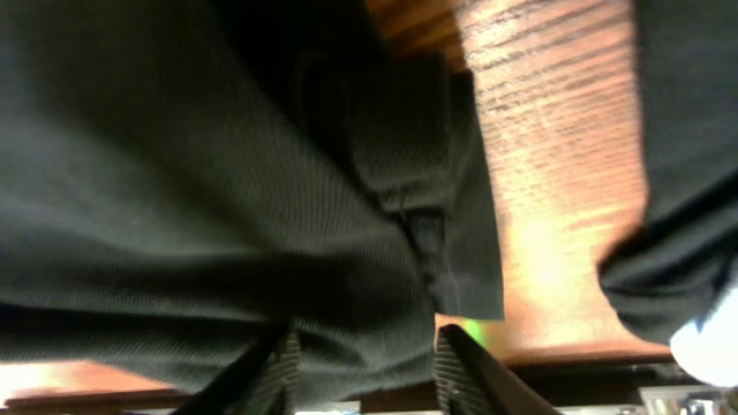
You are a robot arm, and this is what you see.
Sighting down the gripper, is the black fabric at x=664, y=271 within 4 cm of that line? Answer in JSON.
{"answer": false}
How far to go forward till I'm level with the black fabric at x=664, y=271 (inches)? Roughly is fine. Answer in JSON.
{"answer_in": 1}
